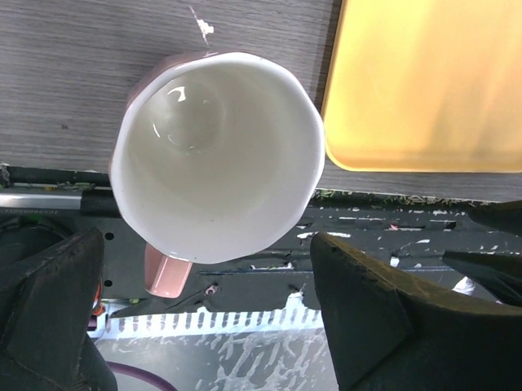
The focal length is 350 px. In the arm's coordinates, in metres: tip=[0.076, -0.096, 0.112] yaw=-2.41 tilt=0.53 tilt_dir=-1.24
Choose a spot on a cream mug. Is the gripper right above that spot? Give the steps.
Cream mug: pixel (216, 166)
Where the gripper would land: (202, 234)
Gap right in the picture ≈ 0.024 m
Gap up in the picture ≈ 0.006 m
Picture right, in the arm's axes = (cos(yaw), sin(yaw)) = (cos(-2.41), sin(-2.41)) = (-0.744, -0.668)
Picture up, in the arm's axes = (-sin(yaw), cos(yaw)) = (0.668, -0.744)
Move = gap right × picture right + gap up × picture up = 0.024 × (-0.744, -0.668) + 0.006 × (0.668, -0.744) = (-0.014, -0.020) m
New position = tip + move = (0.076, -0.096) + (-0.014, -0.020) = (0.062, -0.116) m
Distance to move = √((-0.014)² + (-0.020)²) = 0.024 m
Lined up (within 0.02 m)? 0.024 ≥ 0.02, so no
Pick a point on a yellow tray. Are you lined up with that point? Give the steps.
Yellow tray: pixel (440, 102)
Where the gripper would land: (202, 234)
Gap right in the picture ≈ 0.205 m
Gap up in the picture ≈ 0.039 m
Picture right, in the arm's axes = (cos(yaw), sin(yaw)) = (cos(-2.41), sin(-2.41)) = (-0.744, -0.668)
Picture up, in the arm's axes = (-sin(yaw), cos(yaw)) = (0.668, -0.744)
Move = gap right × picture right + gap up × picture up = 0.205 × (-0.744, -0.668) + 0.039 × (0.668, -0.744) = (-0.126, -0.166) m
New position = tip + move = (0.076, -0.096) + (-0.126, -0.166) = (-0.050, -0.262) m
Distance to move = √((-0.126)² + (-0.166)²) = 0.208 m
Lined up (within 0.02 m)? 0.208 ≥ 0.02, so no
